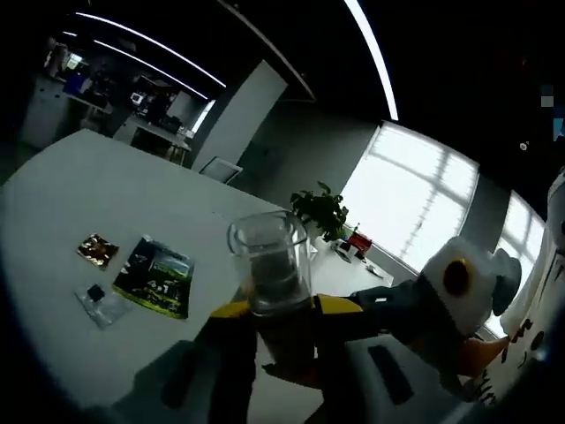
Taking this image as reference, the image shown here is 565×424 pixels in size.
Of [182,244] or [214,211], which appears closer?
[182,244]

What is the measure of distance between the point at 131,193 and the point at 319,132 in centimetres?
312.1

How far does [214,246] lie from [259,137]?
12.237 feet

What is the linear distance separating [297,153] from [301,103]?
4.101ft

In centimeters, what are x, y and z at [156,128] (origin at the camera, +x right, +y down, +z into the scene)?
(-198.8, -127.4, 214.5)

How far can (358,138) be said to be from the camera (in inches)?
102.89

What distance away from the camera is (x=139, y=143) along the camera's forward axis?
7.889 feet

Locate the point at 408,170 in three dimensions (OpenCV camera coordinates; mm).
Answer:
(1695, -561, 2139)

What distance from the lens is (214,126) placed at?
2463 millimetres

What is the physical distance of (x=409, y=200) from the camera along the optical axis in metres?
2.08

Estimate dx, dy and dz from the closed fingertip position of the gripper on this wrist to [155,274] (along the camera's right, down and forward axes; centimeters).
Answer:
(-20.1, 4.8, 10.3)

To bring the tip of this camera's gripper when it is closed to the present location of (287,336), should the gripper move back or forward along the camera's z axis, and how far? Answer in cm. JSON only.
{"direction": "back", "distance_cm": 3.8}

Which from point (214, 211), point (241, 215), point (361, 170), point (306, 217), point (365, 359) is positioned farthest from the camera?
point (361, 170)

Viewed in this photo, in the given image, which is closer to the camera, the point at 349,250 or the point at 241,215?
the point at 241,215

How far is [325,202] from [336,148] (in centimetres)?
205.1

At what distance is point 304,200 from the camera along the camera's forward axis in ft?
3.58

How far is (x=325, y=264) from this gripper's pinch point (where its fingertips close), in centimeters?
73.8

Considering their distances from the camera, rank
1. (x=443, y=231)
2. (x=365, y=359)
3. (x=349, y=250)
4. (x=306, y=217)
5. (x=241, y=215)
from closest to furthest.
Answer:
(x=365, y=359), (x=241, y=215), (x=306, y=217), (x=349, y=250), (x=443, y=231)

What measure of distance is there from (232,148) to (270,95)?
1141mm

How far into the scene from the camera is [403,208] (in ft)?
6.92

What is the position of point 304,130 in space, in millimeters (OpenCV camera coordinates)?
(333, -1492, 3195)

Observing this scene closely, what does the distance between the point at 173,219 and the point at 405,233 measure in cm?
245.5

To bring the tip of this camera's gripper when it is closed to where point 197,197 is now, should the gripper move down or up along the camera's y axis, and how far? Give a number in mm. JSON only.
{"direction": "up", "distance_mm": 106}

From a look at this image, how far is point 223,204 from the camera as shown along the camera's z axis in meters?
0.80

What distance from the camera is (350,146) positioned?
2654mm

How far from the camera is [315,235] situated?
1.09 metres
